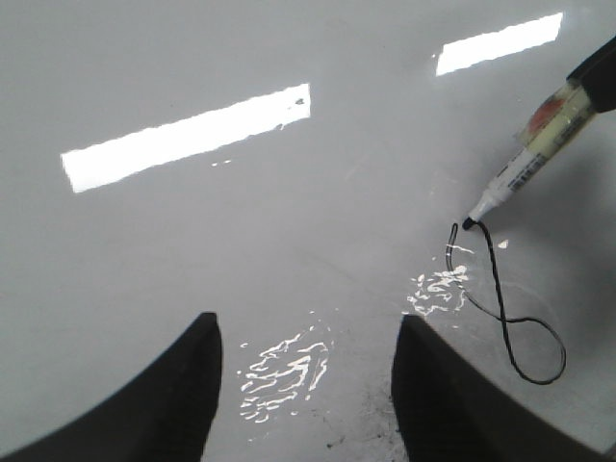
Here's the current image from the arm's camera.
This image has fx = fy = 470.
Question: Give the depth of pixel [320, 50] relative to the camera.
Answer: 293 millimetres

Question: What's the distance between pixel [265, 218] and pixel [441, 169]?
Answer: 121 millimetres

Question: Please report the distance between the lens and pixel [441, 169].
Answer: 294 millimetres

